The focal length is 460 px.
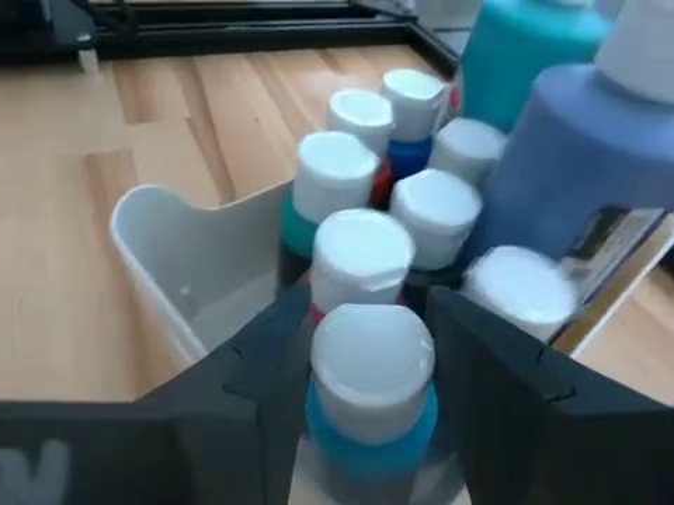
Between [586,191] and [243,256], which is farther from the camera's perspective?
[243,256]

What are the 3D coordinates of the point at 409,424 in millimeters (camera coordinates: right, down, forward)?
(17, 39, 104)

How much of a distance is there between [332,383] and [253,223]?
12.9cm

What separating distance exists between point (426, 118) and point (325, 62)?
28.8 centimetres

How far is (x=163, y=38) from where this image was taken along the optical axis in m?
0.389

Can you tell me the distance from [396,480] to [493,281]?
0.057m

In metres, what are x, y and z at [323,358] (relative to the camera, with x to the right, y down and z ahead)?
(-0.003, 0.022, 0.095)

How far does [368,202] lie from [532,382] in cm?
10.5

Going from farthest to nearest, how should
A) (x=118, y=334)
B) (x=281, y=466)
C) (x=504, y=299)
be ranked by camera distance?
(x=118, y=334), (x=504, y=299), (x=281, y=466)

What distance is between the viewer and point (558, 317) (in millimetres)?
114

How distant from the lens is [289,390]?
3.04 inches

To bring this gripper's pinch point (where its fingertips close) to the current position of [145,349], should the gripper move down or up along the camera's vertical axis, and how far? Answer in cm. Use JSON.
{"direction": "down", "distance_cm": 2.5}

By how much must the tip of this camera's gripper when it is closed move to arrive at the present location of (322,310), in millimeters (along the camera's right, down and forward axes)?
(-14, -3, 15)

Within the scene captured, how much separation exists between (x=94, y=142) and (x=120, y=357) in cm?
17.2

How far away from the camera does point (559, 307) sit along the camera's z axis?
0.116 meters

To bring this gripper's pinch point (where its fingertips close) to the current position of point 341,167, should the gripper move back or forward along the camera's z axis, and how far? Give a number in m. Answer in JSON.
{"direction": "forward", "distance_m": 0.035}

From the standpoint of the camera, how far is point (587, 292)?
13.7 cm

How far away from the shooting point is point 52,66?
36.3cm

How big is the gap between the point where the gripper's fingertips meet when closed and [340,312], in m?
0.014

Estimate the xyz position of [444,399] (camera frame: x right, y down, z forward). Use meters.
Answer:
(0.022, 0.030, 0.094)

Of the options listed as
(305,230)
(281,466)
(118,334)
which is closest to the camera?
(281,466)

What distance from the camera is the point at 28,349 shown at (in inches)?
7.79

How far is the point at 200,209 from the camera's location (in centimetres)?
18.2

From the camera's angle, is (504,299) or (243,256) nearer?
(504,299)

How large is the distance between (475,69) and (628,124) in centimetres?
7.7

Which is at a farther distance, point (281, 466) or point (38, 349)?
point (38, 349)

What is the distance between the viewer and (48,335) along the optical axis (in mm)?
204
